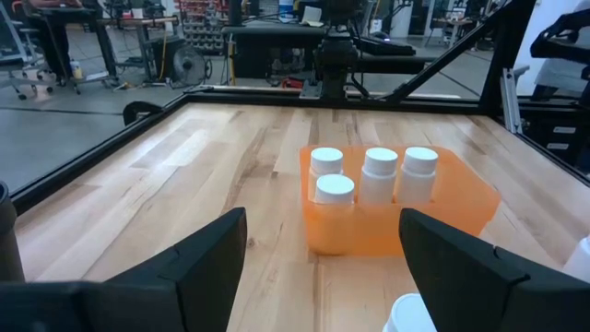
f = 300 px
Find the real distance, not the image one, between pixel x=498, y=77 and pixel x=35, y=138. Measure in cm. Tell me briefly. Pixel x=498, y=77 and pixel x=35, y=138 sit about 336.0 centimetres from each other.
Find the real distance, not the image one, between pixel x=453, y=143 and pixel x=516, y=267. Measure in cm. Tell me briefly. Pixel x=453, y=143 and pixel x=516, y=267 sit about 57.7 centimetres from each other.
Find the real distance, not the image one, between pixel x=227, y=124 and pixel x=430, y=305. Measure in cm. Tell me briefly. Pixel x=227, y=124 and pixel x=430, y=305 sit about 60.3 centimetres from each other.
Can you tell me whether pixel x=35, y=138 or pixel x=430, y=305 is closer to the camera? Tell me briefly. Weighing pixel x=35, y=138 against pixel x=430, y=305 for camera distance, the nearer is pixel x=430, y=305.
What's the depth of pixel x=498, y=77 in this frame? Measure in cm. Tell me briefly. The camera sees pixel x=498, y=77 at a depth of 66.6 centimetres.
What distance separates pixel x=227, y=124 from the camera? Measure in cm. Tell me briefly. Seen from the camera, pixel x=227, y=124 lies at a depth of 64.2 centimetres.
